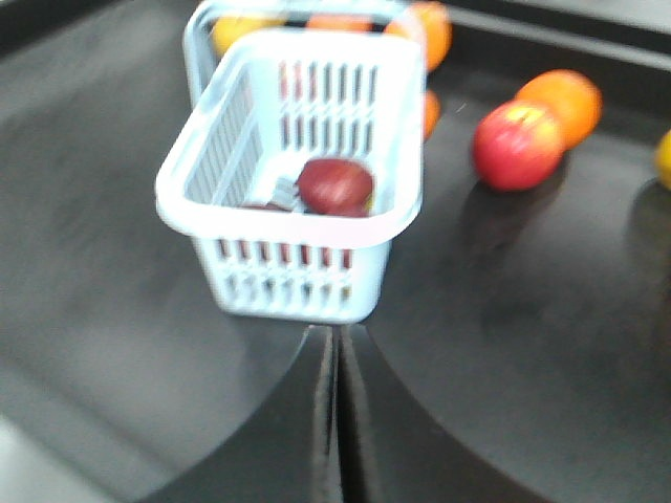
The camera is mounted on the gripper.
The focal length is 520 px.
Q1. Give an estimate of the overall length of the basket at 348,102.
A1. 11.5 in

